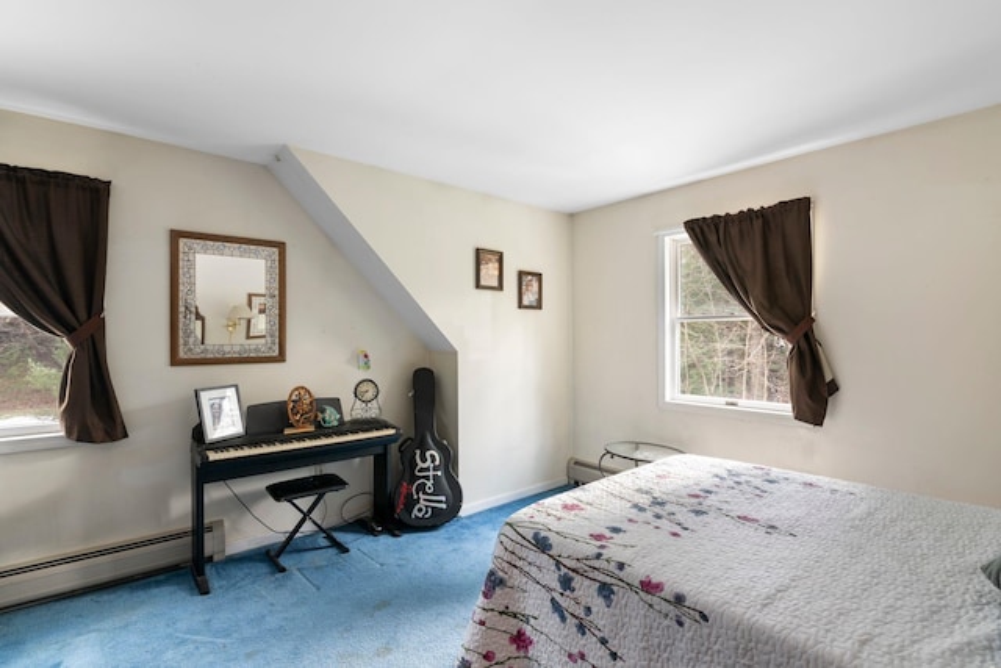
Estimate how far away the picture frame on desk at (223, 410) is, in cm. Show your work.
Edges: (215, 386), (224, 440)
Physical span ≈ 30.9 cm
Apparent span = √((224 − 215)² + (440 − 386)²) = 55 px
Focal length ≈ 480 px
Depth = focal length × physical span / apparent span = 480 × 30.9 / 55 = 269.7 cm
